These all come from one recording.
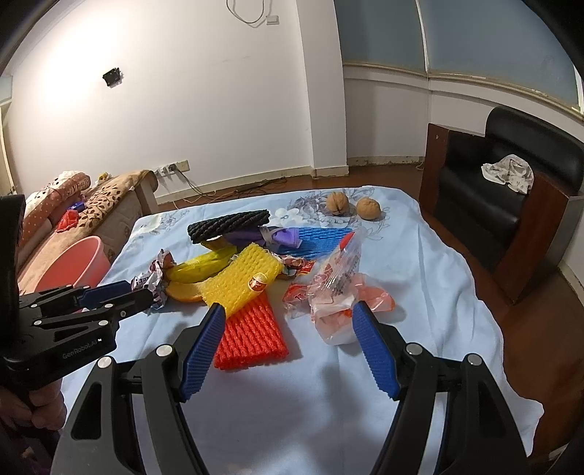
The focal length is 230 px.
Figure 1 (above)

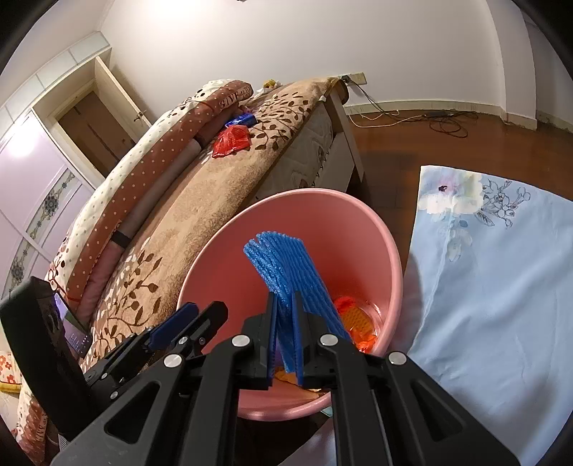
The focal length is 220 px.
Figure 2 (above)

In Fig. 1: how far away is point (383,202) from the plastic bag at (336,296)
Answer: 237 millimeters.
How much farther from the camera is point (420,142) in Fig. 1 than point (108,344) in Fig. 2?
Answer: 1546 millimeters.
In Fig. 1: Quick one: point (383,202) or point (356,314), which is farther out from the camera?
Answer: Point (383,202).
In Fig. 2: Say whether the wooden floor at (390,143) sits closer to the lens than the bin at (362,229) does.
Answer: No.
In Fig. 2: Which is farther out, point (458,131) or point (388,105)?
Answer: Point (388,105).
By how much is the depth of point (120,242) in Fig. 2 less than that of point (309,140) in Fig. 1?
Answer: 1188 millimeters.
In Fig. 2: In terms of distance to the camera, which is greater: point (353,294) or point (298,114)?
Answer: Point (298,114).
